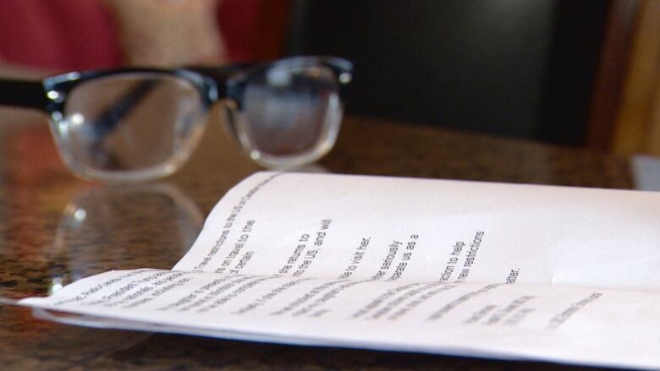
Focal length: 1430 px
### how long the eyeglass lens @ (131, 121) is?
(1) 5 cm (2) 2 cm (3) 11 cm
(1)

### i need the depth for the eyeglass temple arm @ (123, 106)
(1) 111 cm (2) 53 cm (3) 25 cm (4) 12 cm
(2)

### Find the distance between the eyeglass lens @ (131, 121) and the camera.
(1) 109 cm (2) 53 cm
(2)

